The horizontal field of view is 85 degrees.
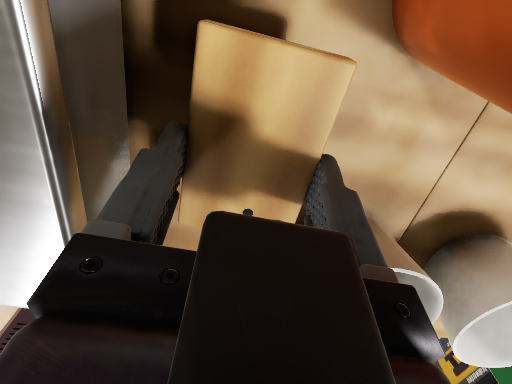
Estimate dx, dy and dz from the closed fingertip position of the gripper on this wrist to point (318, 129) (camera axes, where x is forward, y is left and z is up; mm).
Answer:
(-21, -34, 12)

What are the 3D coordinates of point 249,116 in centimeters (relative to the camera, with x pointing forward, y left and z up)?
(13.4, 0.3, 3.6)

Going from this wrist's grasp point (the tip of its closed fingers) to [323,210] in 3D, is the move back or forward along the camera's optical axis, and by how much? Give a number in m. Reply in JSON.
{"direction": "back", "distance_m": 0.028}

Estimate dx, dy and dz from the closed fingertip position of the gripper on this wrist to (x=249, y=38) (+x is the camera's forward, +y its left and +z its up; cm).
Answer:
(-4.1, -0.1, 4.5)

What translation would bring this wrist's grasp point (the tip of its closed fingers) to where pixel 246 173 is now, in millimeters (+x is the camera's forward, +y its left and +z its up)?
(-7, 2, -8)

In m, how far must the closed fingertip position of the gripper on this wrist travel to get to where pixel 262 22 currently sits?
0.080

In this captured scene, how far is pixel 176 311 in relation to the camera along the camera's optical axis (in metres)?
0.061

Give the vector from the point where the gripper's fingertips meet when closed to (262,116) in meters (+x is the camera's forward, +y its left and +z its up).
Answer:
(-0.024, -0.006, 0.018)

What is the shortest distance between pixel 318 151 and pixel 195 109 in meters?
0.064

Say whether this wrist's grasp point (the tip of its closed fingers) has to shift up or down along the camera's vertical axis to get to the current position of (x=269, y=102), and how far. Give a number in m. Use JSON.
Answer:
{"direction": "up", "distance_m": 0.023}

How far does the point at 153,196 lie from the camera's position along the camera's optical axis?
9.9 centimetres

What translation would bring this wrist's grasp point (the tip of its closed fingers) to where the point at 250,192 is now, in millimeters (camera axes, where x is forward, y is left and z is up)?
(0, 0, -18)

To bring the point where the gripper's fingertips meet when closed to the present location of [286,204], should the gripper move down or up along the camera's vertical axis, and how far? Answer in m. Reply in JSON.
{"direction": "down", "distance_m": 0.025}

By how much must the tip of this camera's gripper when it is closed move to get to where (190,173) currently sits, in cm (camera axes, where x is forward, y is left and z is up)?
(-0.6, 3.2, -0.8)

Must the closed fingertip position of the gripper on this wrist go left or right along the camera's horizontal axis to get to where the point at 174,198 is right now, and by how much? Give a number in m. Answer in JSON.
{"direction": "left", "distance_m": 0.035}

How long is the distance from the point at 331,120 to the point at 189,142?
0.071 m

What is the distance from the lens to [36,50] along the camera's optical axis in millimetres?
76

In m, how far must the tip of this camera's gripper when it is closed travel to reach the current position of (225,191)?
0.023

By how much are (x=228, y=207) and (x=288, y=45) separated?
8.9 centimetres

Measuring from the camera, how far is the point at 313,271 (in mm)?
50
